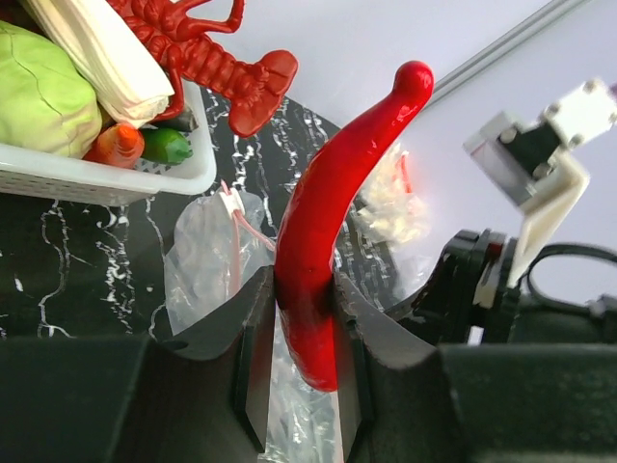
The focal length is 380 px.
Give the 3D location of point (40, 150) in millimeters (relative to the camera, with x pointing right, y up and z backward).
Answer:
(-172, 54, -237)

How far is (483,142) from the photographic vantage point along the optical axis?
15.7cm

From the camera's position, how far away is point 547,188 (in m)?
0.150

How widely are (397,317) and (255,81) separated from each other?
0.770 feet

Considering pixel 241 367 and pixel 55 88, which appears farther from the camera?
pixel 55 88

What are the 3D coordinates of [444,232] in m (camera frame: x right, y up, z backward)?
(0.286, 0.004, -0.794)

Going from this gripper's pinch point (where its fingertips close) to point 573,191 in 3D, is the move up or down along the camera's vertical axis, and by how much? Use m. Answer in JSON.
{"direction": "up", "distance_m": 0.036}

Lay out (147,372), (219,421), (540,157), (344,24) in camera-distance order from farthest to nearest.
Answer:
(344,24) > (540,157) > (219,421) > (147,372)

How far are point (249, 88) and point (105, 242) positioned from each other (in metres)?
0.192

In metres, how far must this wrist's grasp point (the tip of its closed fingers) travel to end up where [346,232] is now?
0.544

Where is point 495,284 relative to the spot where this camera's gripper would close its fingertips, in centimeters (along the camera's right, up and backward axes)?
(7.7, -0.1, -0.3)

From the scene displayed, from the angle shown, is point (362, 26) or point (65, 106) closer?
point (65, 106)

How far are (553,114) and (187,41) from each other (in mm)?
285

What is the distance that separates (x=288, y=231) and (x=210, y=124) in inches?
18.19

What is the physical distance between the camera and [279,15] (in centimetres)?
58.6

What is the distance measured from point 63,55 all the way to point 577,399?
0.315 m

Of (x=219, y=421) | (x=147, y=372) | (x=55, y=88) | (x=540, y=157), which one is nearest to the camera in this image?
(x=147, y=372)

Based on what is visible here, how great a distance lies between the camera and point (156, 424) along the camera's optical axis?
0.134ft

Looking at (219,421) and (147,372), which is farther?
(219,421)

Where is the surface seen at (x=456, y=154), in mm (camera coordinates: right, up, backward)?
(313, 171, -800)

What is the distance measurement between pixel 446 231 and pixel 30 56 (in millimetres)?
735

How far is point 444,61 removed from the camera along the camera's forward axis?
0.774 meters

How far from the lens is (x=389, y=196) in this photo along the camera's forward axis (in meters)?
0.794

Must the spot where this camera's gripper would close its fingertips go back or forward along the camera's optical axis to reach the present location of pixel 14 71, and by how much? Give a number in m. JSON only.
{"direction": "forward", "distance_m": 0.068}

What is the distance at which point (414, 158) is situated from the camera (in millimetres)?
864

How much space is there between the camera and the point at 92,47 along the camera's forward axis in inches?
9.89

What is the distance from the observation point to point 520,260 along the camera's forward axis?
0.161 m
